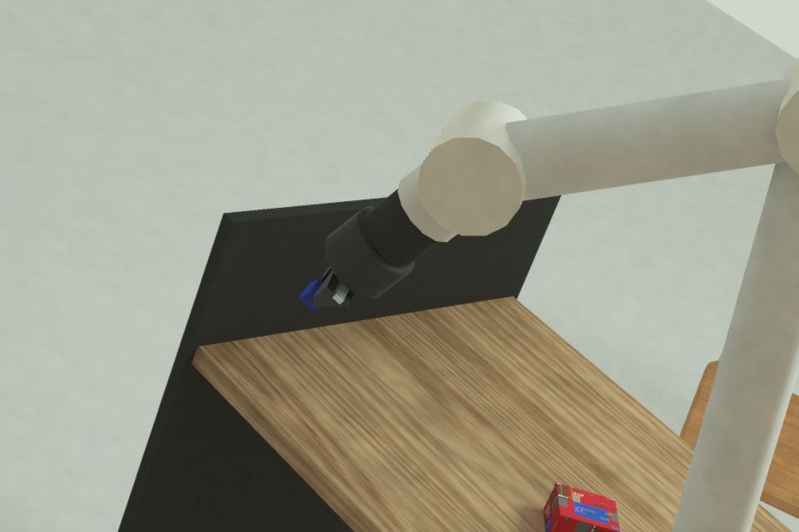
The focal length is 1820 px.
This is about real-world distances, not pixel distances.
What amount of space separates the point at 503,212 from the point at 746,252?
3907 mm

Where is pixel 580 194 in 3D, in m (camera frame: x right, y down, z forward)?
(0.531, -0.209, 5.337)

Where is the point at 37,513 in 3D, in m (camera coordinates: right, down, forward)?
(-0.649, 0.445, 3.270)

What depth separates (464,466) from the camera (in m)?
2.18

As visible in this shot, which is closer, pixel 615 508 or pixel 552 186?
pixel 552 186

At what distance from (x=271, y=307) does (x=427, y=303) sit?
0.960 feet

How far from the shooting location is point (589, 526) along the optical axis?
2086mm

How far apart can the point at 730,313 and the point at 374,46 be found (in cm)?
153.9

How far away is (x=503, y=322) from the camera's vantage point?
8.296 feet

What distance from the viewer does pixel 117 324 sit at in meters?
3.90

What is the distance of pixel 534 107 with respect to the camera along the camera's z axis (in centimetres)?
582.1

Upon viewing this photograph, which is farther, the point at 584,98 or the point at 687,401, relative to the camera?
the point at 584,98

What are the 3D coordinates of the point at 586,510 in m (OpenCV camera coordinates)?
(0.216, 0.283, 2.104)

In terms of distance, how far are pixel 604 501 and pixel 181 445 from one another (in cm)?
54.5

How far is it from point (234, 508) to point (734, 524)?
3.031ft

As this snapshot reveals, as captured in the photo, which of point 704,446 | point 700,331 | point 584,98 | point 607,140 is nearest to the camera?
point 607,140

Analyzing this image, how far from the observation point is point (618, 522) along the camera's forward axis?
6.912ft

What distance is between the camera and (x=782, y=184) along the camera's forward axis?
1.57 m

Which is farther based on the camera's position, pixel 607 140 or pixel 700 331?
pixel 700 331

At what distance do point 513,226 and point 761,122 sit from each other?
978mm

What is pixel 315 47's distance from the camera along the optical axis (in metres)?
5.64

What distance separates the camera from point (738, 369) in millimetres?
1645

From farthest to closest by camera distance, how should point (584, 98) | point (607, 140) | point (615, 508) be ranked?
point (584, 98) > point (615, 508) > point (607, 140)
